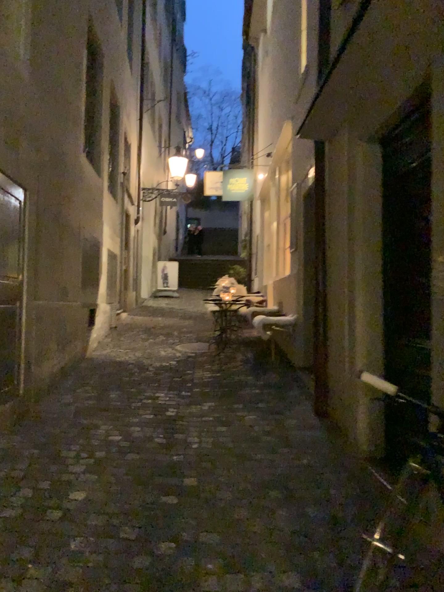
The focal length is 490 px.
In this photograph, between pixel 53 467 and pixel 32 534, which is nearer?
pixel 32 534

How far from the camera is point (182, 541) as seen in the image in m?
2.24

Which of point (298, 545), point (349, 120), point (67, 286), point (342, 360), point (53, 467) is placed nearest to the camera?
point (298, 545)

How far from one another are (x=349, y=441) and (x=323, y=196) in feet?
6.64

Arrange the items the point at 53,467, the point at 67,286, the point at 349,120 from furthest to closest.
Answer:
the point at 67,286 > the point at 349,120 > the point at 53,467

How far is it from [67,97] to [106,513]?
3.68m

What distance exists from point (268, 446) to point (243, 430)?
1.14ft

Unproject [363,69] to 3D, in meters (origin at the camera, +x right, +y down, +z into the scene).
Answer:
(0.80, -1.25, 2.78)

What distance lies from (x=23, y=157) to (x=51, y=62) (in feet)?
3.93

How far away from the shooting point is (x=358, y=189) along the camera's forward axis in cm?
345

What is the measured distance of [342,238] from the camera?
12.4ft

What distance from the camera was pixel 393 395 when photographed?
1603 mm

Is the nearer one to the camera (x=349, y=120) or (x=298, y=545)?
(x=298, y=545)

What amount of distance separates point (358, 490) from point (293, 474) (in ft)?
1.28

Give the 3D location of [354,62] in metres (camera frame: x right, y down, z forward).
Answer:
(0.74, -1.27, 2.74)

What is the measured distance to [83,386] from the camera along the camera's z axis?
4.57m

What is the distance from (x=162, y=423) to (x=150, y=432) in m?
0.22

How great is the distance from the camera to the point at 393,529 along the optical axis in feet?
5.78

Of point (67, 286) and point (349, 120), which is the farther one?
point (67, 286)

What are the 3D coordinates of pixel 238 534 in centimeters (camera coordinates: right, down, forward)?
(8, 115, 230)

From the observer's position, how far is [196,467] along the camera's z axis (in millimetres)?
3012

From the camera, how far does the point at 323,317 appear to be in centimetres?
426

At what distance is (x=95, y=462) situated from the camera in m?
2.97
